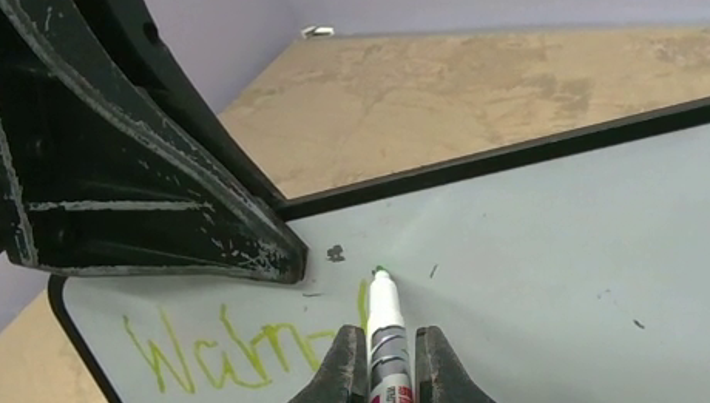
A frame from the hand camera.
Give the 3D distance separating the surface at column 348, row 258 and the surface at column 354, row 124.
(A) 472 millimetres (B) 1013 millimetres
A
Give the 3D distance separating the surface at column 576, row 274 and the surface at column 591, row 320. Roughly is fine.
16 millimetres
Give the 3D distance separating the surface at column 358, row 337 and the surface at column 695, row 329.
(A) 102 millimetres (B) 204 millimetres
A
What's the distance to the surface at column 152, row 366 from the camera position?
(A) 116 millimetres (B) 248 millimetres
B
What is the range offset of the surface at column 695, row 329 behind the surface at column 358, row 337?
(A) 16 millimetres (B) 7 millimetres (C) 33 millimetres
C
Relative to the camera, is the surface at column 354, row 124 farther off than the surface at column 591, row 320?
(A) Yes (B) No
A
How much distance separates the camera from the surface at column 348, row 258?
(A) 292 millimetres (B) 206 millimetres
B
